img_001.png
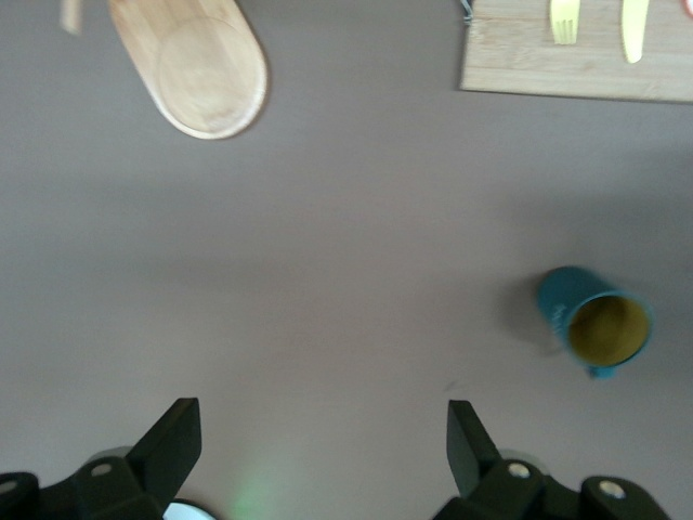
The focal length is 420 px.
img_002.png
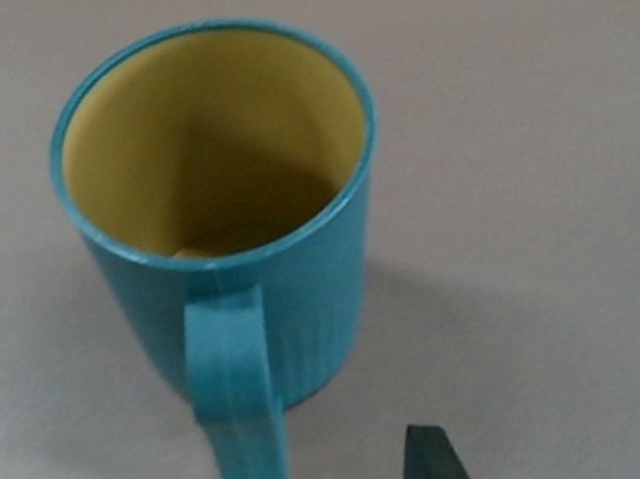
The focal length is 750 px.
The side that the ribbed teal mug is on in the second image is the left.
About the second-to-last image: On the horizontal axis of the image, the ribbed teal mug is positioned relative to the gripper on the right.
